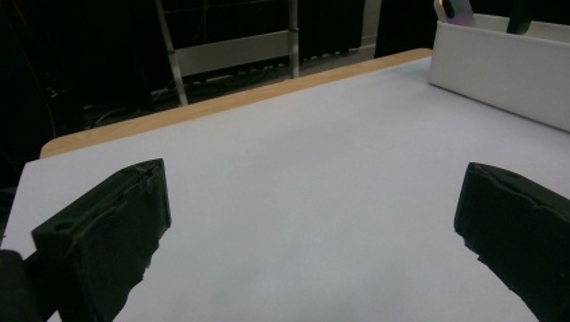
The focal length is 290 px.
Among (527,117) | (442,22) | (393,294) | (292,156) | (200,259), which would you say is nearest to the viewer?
(393,294)

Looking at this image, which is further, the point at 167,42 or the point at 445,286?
the point at 167,42

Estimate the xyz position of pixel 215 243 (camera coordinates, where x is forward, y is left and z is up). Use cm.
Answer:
(23.7, 5.6, -6.7)

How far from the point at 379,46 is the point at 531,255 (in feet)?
5.529

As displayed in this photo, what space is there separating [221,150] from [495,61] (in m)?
0.372

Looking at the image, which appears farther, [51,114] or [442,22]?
[51,114]

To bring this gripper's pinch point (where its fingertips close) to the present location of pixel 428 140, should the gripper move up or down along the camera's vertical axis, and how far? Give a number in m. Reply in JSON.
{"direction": "up", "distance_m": 0.033}

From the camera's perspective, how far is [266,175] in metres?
0.305

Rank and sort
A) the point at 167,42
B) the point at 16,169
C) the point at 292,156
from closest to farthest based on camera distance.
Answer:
the point at 292,156
the point at 16,169
the point at 167,42

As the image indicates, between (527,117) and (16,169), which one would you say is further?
(16,169)

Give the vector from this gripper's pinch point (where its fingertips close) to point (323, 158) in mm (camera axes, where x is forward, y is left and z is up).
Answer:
(211, -33, 10)

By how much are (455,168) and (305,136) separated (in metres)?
0.168

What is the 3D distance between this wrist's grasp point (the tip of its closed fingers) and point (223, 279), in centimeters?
13.6

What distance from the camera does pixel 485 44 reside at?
1.255ft

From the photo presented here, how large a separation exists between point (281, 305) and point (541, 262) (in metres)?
0.159

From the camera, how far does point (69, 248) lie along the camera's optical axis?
2.11 inches

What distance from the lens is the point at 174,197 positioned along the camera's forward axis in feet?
0.925

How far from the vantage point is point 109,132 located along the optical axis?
0.424m

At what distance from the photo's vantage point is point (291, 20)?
1.764 m

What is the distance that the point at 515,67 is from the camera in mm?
363

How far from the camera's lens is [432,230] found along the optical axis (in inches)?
9.44

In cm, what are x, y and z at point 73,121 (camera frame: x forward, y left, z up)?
(151.5, 110.8, 21.0)

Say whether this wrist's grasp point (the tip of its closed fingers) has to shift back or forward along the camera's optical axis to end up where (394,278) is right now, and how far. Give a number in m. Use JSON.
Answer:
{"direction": "forward", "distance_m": 0.093}

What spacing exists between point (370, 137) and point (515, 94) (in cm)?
20.3

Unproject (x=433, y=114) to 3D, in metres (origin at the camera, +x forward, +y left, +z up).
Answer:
(0.398, -0.203, 0.064)

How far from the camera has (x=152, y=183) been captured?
0.263 feet

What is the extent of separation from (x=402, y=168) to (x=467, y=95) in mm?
219
